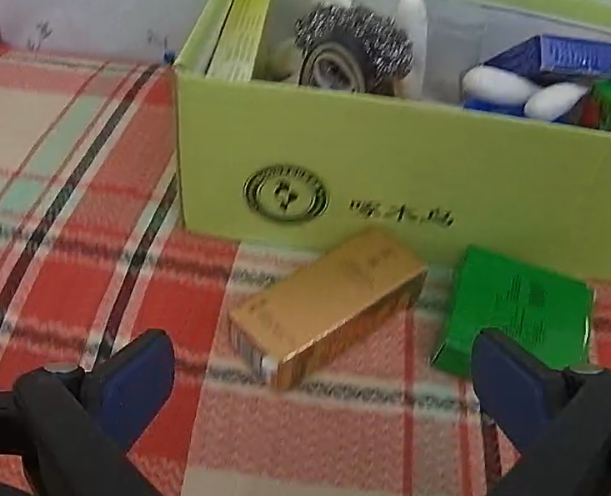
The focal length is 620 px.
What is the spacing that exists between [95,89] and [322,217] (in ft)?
0.60

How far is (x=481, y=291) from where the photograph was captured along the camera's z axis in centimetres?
25.2

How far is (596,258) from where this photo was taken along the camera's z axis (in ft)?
0.90

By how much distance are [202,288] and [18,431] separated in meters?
0.17

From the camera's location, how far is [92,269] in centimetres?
26.0

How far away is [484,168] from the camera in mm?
241

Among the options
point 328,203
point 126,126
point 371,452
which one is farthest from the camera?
point 126,126

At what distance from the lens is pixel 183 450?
211 millimetres

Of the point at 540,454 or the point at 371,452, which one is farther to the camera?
the point at 371,452

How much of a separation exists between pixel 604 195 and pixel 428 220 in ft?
0.26

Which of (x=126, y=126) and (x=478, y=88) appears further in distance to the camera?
(x=126, y=126)

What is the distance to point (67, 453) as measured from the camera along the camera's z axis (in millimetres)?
75

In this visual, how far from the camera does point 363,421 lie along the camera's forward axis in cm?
22.7

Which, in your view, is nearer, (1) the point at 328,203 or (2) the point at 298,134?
(2) the point at 298,134

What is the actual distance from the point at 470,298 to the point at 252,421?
0.330ft

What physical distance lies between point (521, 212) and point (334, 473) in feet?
0.44

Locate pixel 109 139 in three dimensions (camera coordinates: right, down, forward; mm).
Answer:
(-107, -57, 322)

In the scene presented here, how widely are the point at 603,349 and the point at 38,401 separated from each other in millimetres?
250

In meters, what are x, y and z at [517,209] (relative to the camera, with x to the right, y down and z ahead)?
(0.091, -0.015, 0.256)

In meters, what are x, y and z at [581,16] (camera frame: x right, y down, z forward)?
(0.171, -0.141, 0.337)

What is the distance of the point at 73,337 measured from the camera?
0.775 feet

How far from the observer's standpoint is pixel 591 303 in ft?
0.83

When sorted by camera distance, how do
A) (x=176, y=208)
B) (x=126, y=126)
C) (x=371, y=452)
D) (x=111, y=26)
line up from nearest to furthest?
1. (x=371, y=452)
2. (x=176, y=208)
3. (x=126, y=126)
4. (x=111, y=26)
